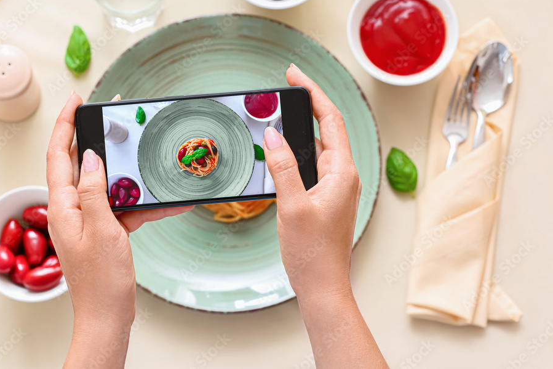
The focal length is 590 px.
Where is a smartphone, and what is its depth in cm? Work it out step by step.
Location: (195, 146)
Edge pixels: (79, 155), (313, 137)
Size in the image = √((313 − 79)² + (155 − 137)²) = 235 px
Actual size ≈ 17.5 cm
Depth = focal length × actual size / size in the image = 590 × 17.5 / 235 = 43.9 cm
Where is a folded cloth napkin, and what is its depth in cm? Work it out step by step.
Location: (463, 208)
Edge pixels: (453, 324), (478, 23)
Size in the image = √((478 − 453)² + (324 − 23)²) = 302 px
Actual size ≈ 26.4 cm
Depth = focal length × actual size / size in the image = 590 × 26.4 / 302 = 51.6 cm
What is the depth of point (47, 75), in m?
0.529
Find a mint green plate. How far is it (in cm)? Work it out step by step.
Location: (232, 66)
Edge pixels: (218, 310), (242, 16)
Size in the image = √((242 − 218)² + (310 − 16)²) = 295 px
Actual size ≈ 25.6 cm
Depth = focal length × actual size / size in the image = 590 × 25.6 / 295 = 51.2 cm
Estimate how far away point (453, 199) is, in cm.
51.1
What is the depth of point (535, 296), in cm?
52.7
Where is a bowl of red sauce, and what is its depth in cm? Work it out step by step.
Location: (403, 31)
Edge pixels: (350, 10), (454, 50)
Size in the image = √((454 − 350)² + (50 − 10)²) = 111 px
Actual size ≈ 9.7 cm
Depth = focal length × actual size / size in the image = 590 × 9.7 / 111 = 51.6 cm
